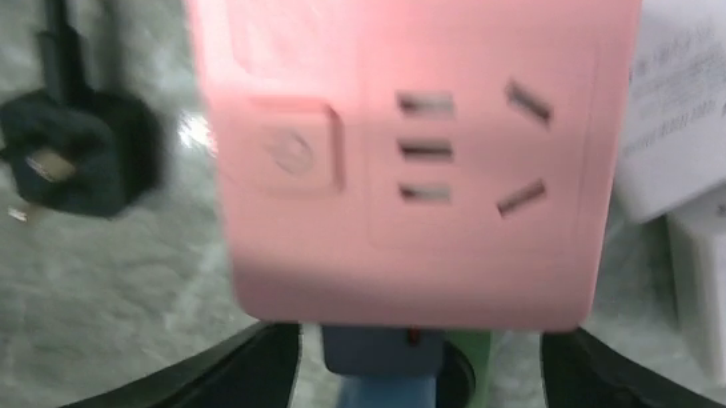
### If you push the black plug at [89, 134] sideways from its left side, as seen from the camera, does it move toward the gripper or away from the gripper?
toward the gripper

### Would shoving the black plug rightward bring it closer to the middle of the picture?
yes

